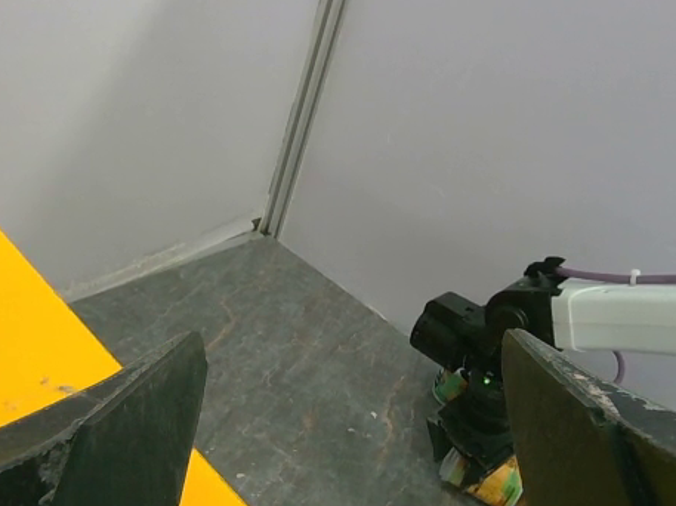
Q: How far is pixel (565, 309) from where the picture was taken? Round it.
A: Roughly 48 centimeters.
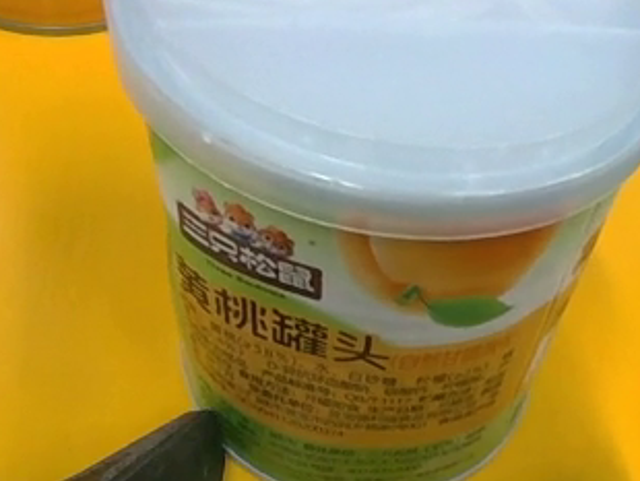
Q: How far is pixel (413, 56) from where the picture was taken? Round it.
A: Roughly 10 centimeters.
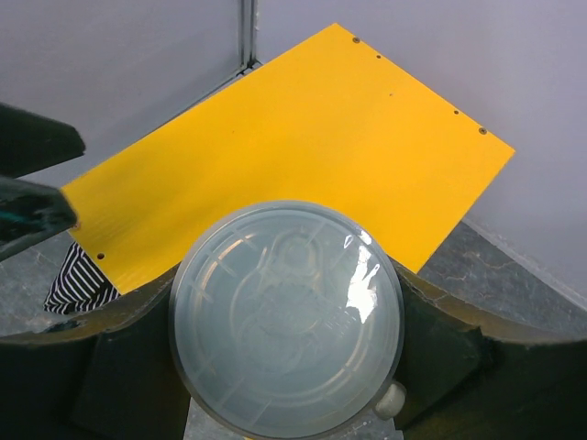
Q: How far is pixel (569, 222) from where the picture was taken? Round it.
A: Roughly 58 centimeters.
